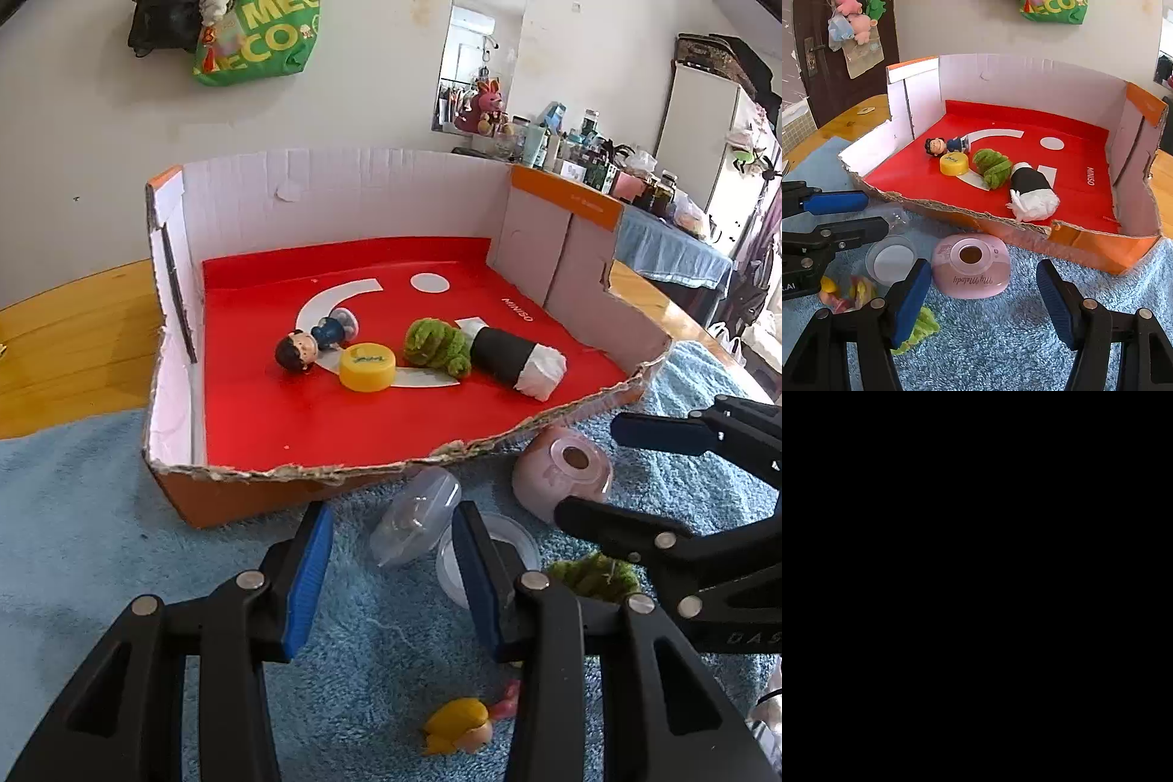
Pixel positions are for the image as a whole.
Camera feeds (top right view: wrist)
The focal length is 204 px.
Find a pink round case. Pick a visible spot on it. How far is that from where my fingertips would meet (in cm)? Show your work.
Where the fingertips would meet: pixel (984, 267), depth ≈ 12.9 cm
Pink round case: pixel (971, 268), depth ≈ 10.7 cm
Ahead = object depth - fingertip depth = 10.7 - 12.9 = -2.2 cm
Right of the fingertips ≈ -0.7 cm
Down from the fingertips ≈ -0.6 cm
Total distance = √(ahead² + right² + down²) = √((-2.2)² + (-0.7)² + (-0.6)²) = 2.4 cm
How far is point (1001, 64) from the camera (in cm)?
22.1
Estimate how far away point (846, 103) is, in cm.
96.5
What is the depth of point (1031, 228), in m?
0.10
